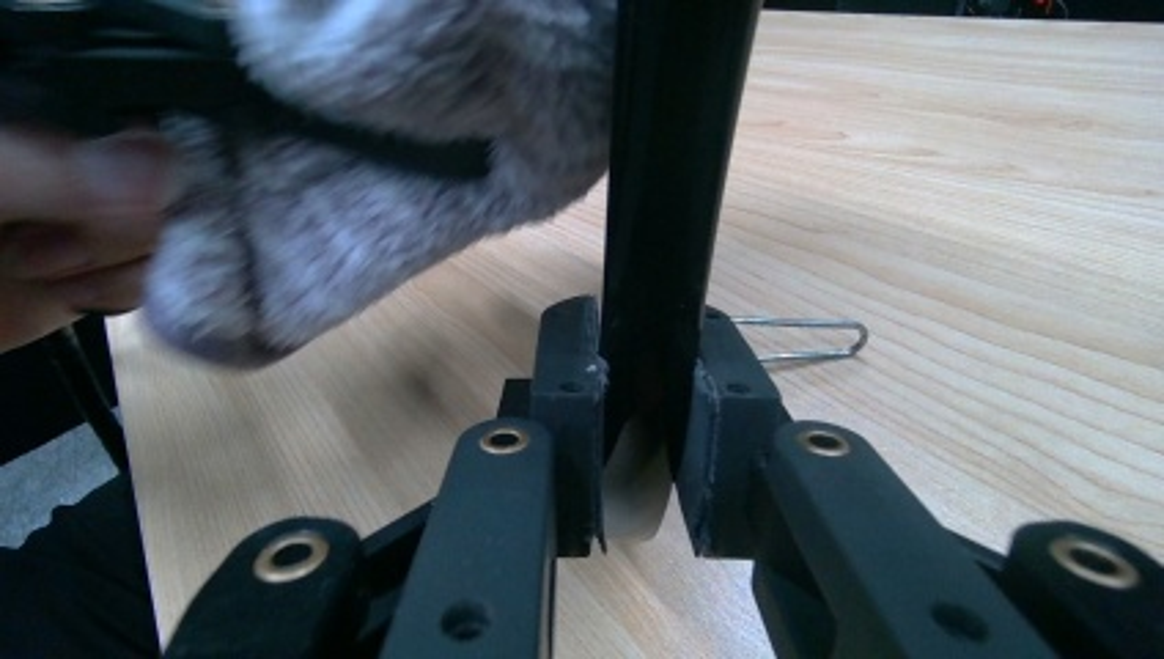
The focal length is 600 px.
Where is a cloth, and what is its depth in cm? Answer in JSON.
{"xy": [306, 226], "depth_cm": 11.8}
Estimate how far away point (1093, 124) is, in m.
0.288
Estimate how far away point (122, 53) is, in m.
0.094
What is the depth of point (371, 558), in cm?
6.5
